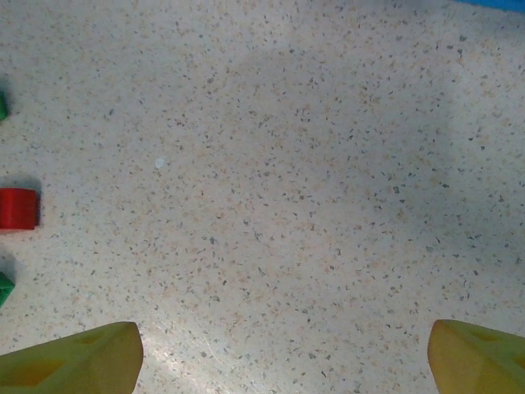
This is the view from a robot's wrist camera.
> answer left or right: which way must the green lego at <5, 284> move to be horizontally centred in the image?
right
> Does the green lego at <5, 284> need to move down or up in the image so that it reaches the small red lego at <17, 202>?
up
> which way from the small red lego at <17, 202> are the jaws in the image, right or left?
right
